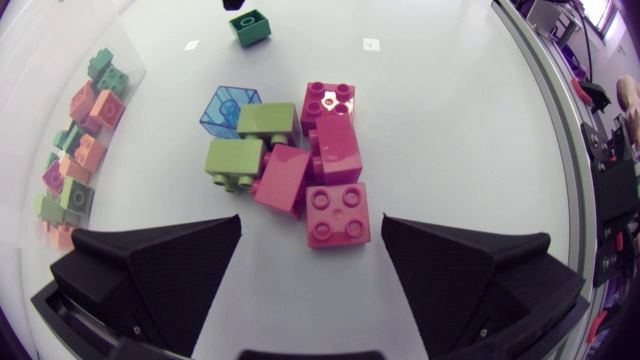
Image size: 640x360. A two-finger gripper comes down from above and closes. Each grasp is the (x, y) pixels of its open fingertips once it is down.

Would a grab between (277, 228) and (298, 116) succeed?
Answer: Yes

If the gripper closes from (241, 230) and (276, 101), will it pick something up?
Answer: Yes

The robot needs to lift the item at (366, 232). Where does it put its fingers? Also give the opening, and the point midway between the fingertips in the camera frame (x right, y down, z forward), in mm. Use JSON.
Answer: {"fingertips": [[230, 211], [360, 139]], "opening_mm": 90, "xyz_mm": [-8, 7, 132]}

